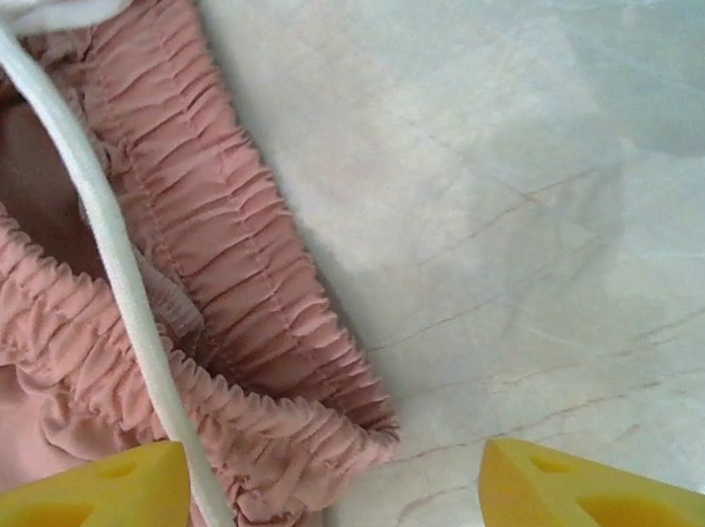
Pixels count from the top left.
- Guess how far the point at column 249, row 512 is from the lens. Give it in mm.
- Approximately 110 mm.
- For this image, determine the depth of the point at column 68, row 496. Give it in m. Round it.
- Roughly 0.07 m from the viewpoint.
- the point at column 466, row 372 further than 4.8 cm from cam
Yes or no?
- yes
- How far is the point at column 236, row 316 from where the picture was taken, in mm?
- About 113 mm from the camera.
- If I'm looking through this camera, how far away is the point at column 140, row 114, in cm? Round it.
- Roughly 12 cm.
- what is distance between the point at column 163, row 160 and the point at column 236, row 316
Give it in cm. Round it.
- Straight line: 4 cm.
